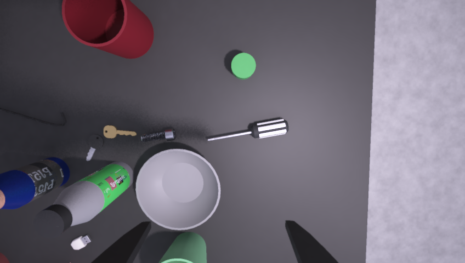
From where the fingers are now, what move reaches the cylinder? Give all three directions. Give it in cm. Tell me briefly. Roughly 2.5 centimeters right, 11.4 centimeters up and 18.9 centimeters forward.
From where the fingers are now, what move reaches the mug at 107,24? Give all three directions. Give it in cm. Tell me briefly. Roughly 16.8 centimeters left, 17.4 centimeters up and 22.5 centimeters forward.
From where the fingers are now, what move reaches the screwdriver? Give all three directions. Give it in cm. Tell me briefly. Roughly 5.4 centimeters right, 2.5 centimeters up and 19.6 centimeters forward.
From where the fingers are now, what move reaches the bolt? Give all three directions. Give it in cm. Tell me briefly. Roughly 9.6 centimeters left, 1.5 centimeters up and 20.3 centimeters forward.
From where the fingers are now, what move reaches pixel 272,15? Give all three directions. Give it in cm. Tell me briefly. Roughly 6.7 centimeters right, 18.6 centimeters up and 22.8 centimeters forward.
